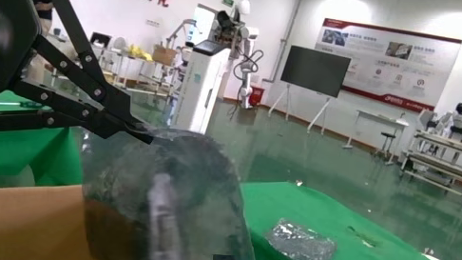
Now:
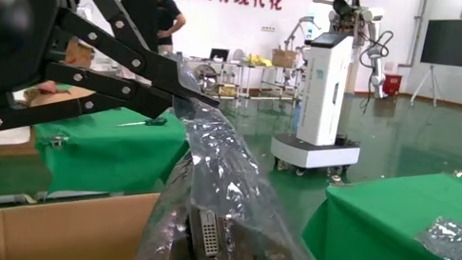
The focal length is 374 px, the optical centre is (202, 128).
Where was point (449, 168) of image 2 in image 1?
[291, 176]
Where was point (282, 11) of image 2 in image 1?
[168, 9]
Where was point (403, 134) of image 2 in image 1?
[259, 142]
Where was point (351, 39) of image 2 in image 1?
[228, 51]
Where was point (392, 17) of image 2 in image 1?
[263, 36]
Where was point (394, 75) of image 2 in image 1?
[258, 88]
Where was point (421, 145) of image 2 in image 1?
[272, 153]
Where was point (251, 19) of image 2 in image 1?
[137, 10]
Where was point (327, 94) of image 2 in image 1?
[201, 98]
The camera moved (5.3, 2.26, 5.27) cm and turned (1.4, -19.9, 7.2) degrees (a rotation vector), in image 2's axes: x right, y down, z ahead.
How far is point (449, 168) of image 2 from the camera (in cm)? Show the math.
Match in image 1: (291, 176)
Lens distortion: small
With the camera's turn undone = (291, 176) rotated by (-1.4, 19.9, -7.2) degrees = (455, 172)
Shift in x = 455 - 449 = 6 px, too small to triangulate
Depth by eye ≈ 353.0 cm
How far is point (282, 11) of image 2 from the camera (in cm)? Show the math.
Match in image 1: (168, 9)
Lens distortion: small
With the camera's turn undone = (168, 9) rotated by (-1.4, 19.9, -7.2) degrees = (285, 13)
Shift in x = 285 - 282 = 3 px, too small to triangulate
Depth by eye ≈ 610.0 cm
